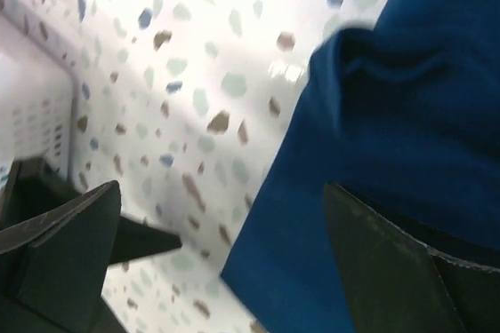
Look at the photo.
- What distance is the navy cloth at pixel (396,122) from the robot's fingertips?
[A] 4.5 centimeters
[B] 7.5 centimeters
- [B]
